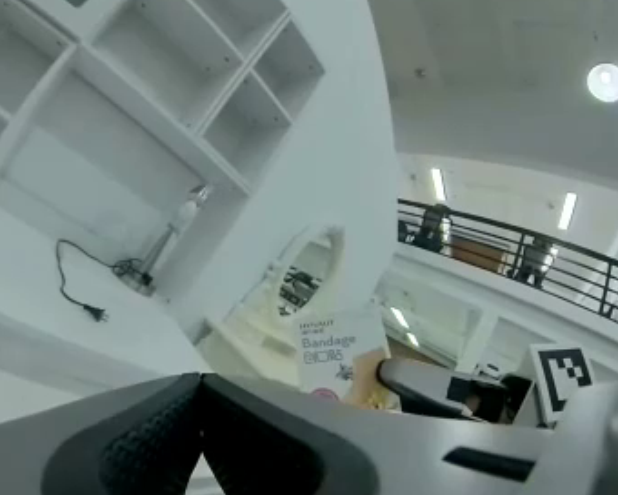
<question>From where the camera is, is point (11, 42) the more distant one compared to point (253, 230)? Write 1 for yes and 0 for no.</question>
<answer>0</answer>
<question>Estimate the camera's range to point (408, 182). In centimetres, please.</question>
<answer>628</answer>
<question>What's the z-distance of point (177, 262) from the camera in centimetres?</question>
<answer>93</answer>
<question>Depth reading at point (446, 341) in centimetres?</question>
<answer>531</answer>
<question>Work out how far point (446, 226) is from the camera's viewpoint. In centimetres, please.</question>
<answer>458</answer>
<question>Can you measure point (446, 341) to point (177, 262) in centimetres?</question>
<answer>563</answer>
